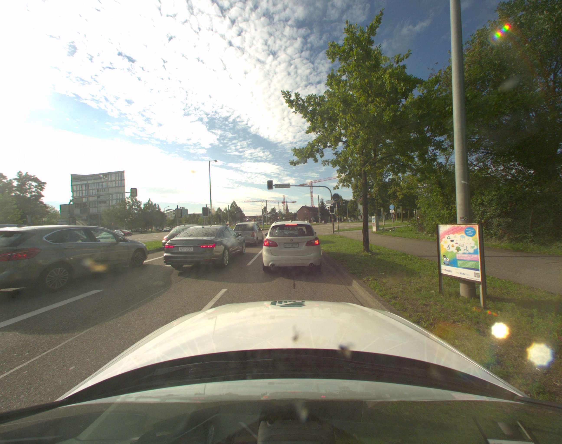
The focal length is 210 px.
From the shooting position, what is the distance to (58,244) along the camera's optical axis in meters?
5.09

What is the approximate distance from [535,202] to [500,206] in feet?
3.76

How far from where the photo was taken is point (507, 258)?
5.96m

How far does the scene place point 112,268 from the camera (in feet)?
21.8

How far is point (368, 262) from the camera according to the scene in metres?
6.51

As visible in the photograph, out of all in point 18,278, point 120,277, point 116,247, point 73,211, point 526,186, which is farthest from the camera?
point 73,211

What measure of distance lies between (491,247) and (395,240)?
4668 millimetres

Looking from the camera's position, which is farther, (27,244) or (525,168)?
(525,168)

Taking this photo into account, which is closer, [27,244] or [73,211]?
[27,244]

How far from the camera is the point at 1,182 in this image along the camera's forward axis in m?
46.7

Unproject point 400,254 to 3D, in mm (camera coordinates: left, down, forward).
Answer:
(-4052, 1182, 7394)

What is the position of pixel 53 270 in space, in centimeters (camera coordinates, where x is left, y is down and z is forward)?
(536, 114, 487)

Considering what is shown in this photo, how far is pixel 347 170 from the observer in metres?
9.42

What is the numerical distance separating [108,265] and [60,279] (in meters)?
1.34

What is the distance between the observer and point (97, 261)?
19.5 ft

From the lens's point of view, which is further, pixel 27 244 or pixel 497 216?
pixel 497 216

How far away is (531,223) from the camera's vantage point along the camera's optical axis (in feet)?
23.3

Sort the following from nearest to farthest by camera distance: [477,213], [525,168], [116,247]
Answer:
1. [116,247]
2. [525,168]
3. [477,213]

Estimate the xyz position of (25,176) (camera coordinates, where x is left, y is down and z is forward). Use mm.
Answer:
(60767, -10224, 49340)

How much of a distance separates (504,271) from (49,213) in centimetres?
7576

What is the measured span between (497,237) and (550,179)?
7.84 feet

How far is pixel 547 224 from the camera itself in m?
6.49

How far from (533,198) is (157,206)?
302ft
